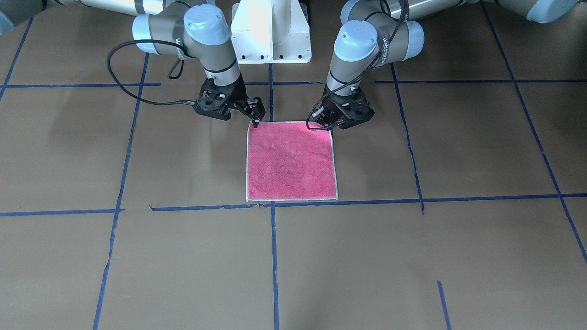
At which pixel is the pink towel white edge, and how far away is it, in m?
(287, 161), 0.893 m
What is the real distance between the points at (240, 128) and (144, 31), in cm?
36.0
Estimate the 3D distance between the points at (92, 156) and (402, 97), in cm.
92.7
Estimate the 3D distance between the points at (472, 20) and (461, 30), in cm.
6.9
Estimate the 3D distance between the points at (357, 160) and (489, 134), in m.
0.420
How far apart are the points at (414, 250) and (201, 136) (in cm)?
65.8
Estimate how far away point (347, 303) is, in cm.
74.6
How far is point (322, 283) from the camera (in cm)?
75.8
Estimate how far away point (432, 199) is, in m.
0.858
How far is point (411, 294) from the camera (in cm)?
75.7
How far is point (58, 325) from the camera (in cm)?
70.2
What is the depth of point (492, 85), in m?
1.031
